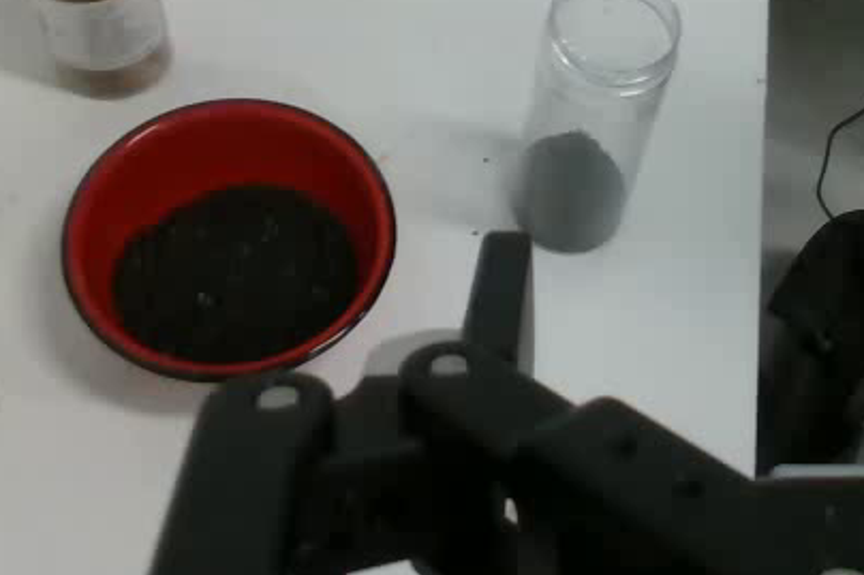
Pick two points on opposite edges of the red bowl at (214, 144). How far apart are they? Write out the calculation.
True size ≈ 15.5 cm
Edge pixels: (63, 240), (394, 240)
Apparent size = 394 - 63 = 331 px
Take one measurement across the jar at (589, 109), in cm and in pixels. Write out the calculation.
True size ≈ 6.0 cm
Edge pixels: (534, 97), (652, 124)
Apparent size = √((652 - 534)² + (124 - 97)²) = 121 px
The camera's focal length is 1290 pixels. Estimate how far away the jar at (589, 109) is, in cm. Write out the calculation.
Depth = focal length · true size / apparent size = 1290 · 6.0 / 121 = 64.0 cm
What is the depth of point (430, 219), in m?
0.726
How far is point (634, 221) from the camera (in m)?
0.745
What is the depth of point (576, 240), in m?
0.713
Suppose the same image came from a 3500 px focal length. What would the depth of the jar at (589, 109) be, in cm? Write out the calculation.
Depth = focal length · true size / apparent size = 3500 · 6.0 / 121 = 173.6 cm
